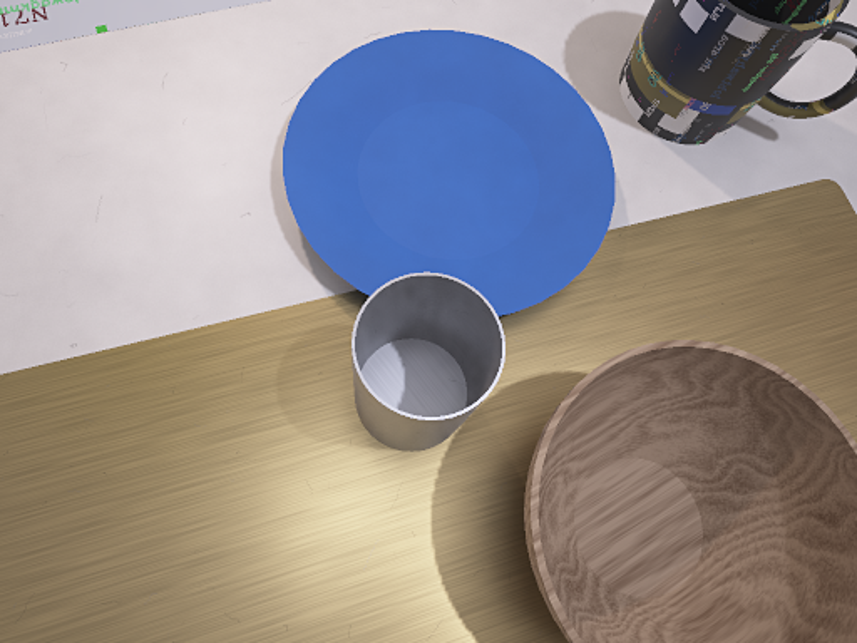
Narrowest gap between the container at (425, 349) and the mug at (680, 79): 0.201 meters
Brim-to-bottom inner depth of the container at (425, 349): 0.082 meters
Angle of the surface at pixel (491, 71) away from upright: 69°
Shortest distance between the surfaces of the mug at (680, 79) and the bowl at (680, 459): 0.163 meters
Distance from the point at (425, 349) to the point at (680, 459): 0.142 meters
